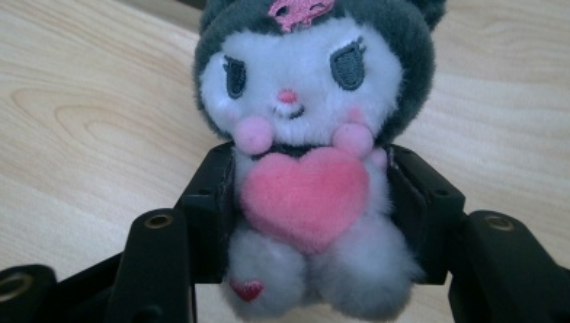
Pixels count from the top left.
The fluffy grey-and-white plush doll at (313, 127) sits 7.6 cm from the camera.
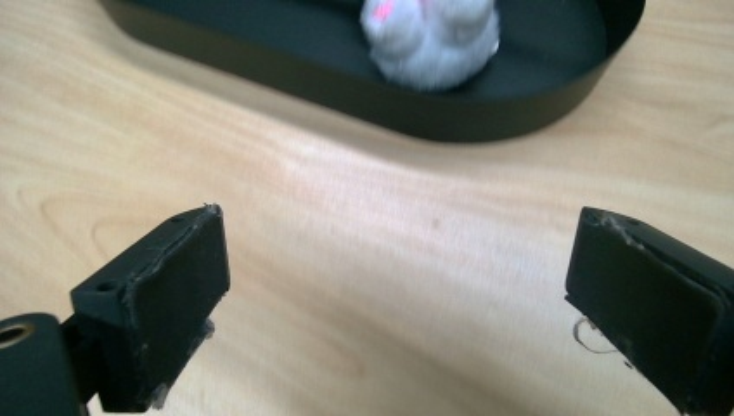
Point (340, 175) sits 16.1 cm from the camera.
